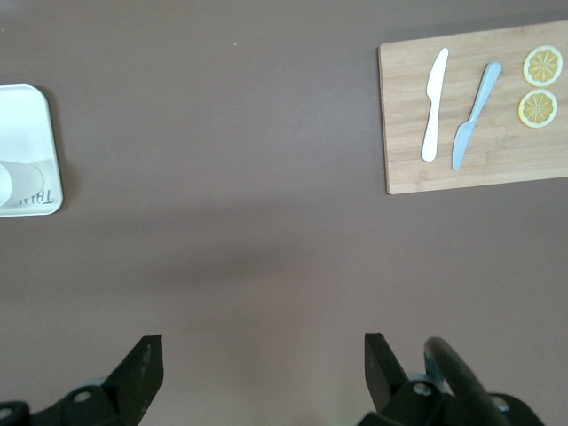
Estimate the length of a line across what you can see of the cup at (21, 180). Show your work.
True size: about 6.2 cm
Opposite edges: (21, 163), (21, 199)
Apparent size = 199 - 163 = 36 px
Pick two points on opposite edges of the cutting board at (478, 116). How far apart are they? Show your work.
True size: about 23.9 cm
Opposite edges: (470, 32), (485, 184)
Apparent size = sqrt((485 - 470)^2 + (184 - 32)^2) = 153 px
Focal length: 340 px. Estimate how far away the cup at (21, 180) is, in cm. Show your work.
Depth = focal length * true size / apparent size = 340 * 6.2 / 36 = 58.6 cm
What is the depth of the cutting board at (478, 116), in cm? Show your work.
Depth = focal length * true size / apparent size = 340 * 23.9 / 153 = 53.1 cm
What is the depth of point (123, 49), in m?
0.560
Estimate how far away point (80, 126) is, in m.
0.583
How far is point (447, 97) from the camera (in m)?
0.545
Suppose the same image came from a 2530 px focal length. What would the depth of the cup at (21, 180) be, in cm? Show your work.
Depth = focal length * true size / apparent size = 2530 * 6.2 / 36 = 435.7 cm
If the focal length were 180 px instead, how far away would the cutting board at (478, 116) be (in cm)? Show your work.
Depth = focal length * true size / apparent size = 180 * 23.9 / 153 = 28.1 cm
